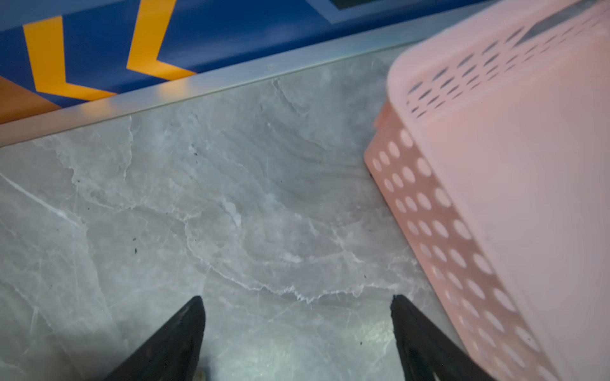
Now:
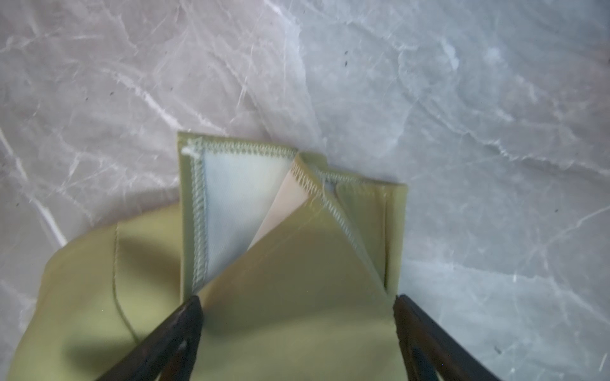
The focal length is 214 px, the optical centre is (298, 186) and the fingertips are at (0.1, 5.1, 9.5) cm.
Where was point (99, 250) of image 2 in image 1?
out of view
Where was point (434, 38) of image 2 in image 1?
[215, 199]
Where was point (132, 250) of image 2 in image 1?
out of view
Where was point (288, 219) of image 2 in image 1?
out of view
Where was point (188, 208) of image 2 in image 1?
out of view
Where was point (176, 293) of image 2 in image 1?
out of view
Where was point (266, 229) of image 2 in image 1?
out of view
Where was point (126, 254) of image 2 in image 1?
out of view
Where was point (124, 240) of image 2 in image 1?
out of view
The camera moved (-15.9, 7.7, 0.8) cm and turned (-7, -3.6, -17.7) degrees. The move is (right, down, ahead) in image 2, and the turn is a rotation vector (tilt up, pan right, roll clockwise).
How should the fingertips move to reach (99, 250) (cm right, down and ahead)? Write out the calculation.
In image 1: out of view, so can't triangulate
Estimated depth ~ 13.3 cm
Right of the camera ~ -12.4 cm
Down from the camera ~ 3.7 cm
From the fingertips = (right, down, depth) - fingertips = (-12.4, 3.7, 13.3) - (0.1, 5.1, 9.5) = (-12.5, -1.4, 3.8) cm
Between the fingers? no
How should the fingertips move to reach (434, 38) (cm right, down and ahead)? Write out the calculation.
In image 1: (215, 199)
Lens distortion: small
Corrected for the turn = (215, 199) rotated by (7, 3.6, 17.7) degrees = (233, 150)
Shift in x = 233 - 434 = -201 px
Pixels from centre = 233 - 298 = -65 px
Depth = (focal length * move right - pixels from centre * move ahead) / shift = (214 * (-15.9) - (-65) * 0.8) / (-201) = (-3402.6 - (-52)) / (-201) = -3350.6 / (-201) = 16.7 cm
Right of the camera ~ 10.7 cm
Down from the camera ~ -10.8 cm
From the fingertips = (right, down, depth) - fingertips = (10.7, -10.8, 16.7) - (0.1, 5.1, 9.5) = (10.6, -15.9, 7.2) cm
Between the fingers? no
